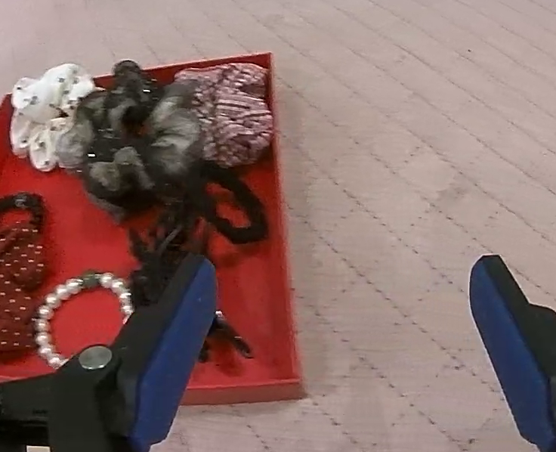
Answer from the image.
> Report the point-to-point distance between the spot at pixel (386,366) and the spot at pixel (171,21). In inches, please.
about 14.8 inches
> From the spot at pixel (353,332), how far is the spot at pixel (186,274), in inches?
about 6.1 inches
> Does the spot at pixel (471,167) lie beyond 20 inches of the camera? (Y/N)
N
